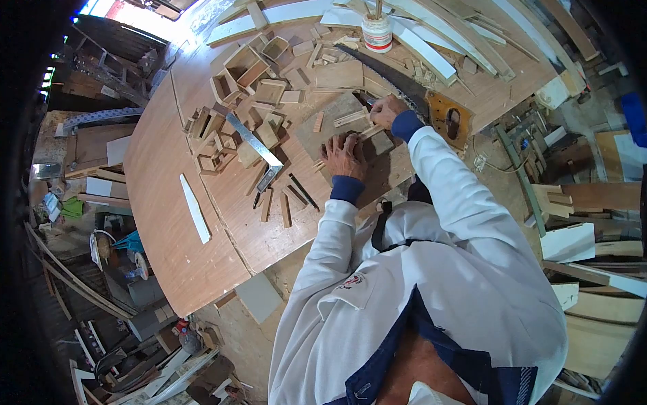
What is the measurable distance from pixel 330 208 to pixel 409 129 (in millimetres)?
229

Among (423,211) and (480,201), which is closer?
(480,201)

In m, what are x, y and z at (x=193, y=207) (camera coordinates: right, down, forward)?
(-0.519, 0.014, 0.720)

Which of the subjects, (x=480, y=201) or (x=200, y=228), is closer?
(x=480, y=201)

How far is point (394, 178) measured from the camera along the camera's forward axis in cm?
50.7

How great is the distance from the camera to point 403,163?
1.631ft

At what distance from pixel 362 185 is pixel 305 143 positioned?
7.50 inches

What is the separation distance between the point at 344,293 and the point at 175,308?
45.35 inches

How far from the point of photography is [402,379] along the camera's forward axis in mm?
125

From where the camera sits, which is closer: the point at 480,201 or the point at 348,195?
the point at 480,201

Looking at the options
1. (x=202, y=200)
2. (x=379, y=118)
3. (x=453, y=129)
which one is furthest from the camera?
(x=202, y=200)

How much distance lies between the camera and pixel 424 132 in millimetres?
331

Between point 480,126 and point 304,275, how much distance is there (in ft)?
1.88

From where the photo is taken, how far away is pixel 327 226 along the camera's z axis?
428mm

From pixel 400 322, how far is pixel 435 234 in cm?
27.5

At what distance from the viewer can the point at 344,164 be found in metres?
0.44

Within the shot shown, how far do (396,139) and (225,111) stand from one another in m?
0.58

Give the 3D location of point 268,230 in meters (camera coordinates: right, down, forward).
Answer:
(-0.167, 0.083, 0.623)

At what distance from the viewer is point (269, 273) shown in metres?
1.52

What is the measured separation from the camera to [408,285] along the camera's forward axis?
0.759 ft

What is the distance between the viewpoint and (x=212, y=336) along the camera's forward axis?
1.80 metres

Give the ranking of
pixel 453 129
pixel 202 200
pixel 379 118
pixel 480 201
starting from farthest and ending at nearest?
pixel 202 200
pixel 453 129
pixel 379 118
pixel 480 201

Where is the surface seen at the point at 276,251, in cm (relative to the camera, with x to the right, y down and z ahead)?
(-14.3, 14.9, 62.0)
